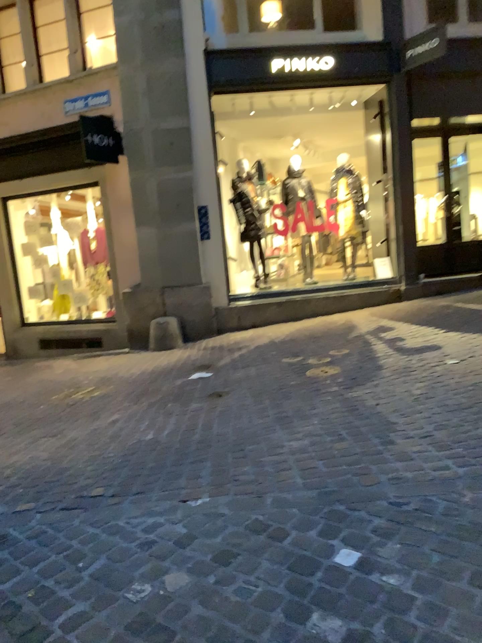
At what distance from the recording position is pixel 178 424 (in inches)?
143

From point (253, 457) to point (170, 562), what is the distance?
94 centimetres

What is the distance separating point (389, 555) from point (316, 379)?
2.45 metres

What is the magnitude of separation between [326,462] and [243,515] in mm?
580

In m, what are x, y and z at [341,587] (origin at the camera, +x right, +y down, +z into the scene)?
(0.33, 0.88, 1.72)

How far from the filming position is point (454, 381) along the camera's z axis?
3.63 meters

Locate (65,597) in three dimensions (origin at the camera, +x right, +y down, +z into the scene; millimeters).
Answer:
(-613, 994, 1870)

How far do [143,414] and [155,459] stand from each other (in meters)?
1.06

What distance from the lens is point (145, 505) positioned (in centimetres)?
244

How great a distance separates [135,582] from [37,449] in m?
1.83

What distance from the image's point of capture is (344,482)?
2.39 m

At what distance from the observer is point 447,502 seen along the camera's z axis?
211 centimetres

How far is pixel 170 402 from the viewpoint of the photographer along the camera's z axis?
4.30m

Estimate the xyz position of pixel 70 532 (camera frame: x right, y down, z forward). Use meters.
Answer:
(-0.72, 0.93, 2.28)

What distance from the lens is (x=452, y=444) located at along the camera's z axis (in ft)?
8.65

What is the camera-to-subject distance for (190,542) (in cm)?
209

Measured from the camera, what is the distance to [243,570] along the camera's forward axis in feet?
6.15
